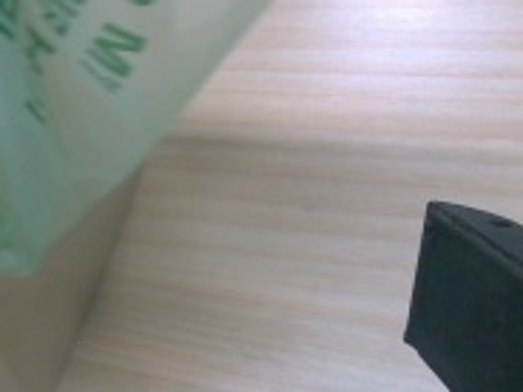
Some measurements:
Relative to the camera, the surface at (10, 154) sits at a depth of 9.6 cm.
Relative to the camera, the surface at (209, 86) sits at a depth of 20.5 cm.
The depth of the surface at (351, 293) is 15.8 cm.
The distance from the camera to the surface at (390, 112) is 18.7 cm.
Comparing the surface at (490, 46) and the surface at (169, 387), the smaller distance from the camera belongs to the surface at (169, 387).
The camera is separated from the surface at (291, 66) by 20.3 cm.
